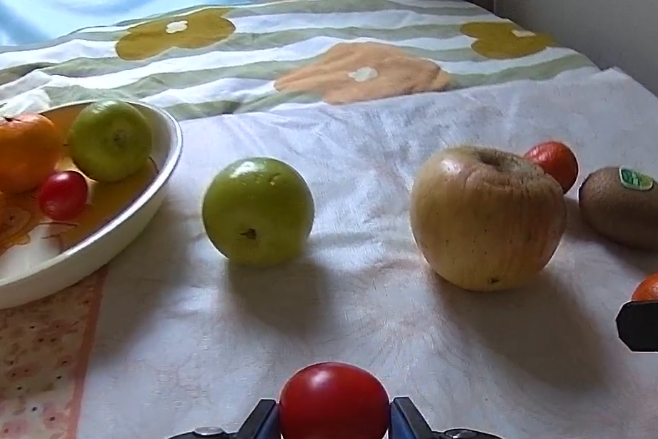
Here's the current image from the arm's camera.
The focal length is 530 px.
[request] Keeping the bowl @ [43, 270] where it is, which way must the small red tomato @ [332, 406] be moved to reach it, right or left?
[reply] Left.
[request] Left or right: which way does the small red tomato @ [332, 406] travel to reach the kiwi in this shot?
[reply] Right.
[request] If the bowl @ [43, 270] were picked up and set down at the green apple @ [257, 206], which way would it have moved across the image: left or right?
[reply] Right.
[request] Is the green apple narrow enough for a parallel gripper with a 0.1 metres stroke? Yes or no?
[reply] Yes.
